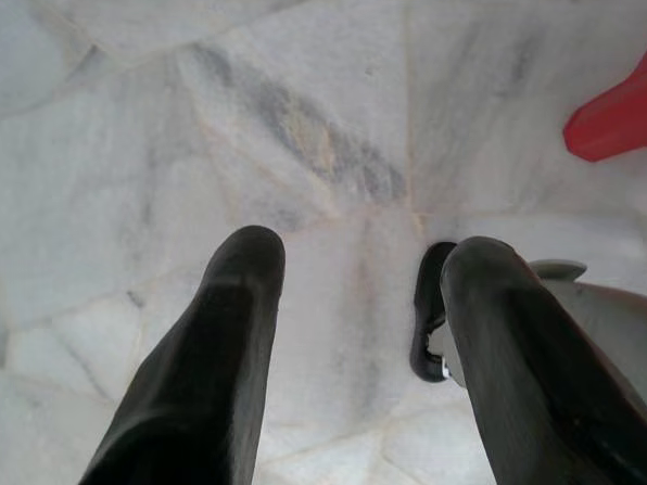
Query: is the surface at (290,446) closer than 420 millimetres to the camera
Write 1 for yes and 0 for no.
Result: 0
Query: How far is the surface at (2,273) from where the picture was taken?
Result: Approx. 669 millimetres
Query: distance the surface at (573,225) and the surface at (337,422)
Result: Approx. 433 millimetres
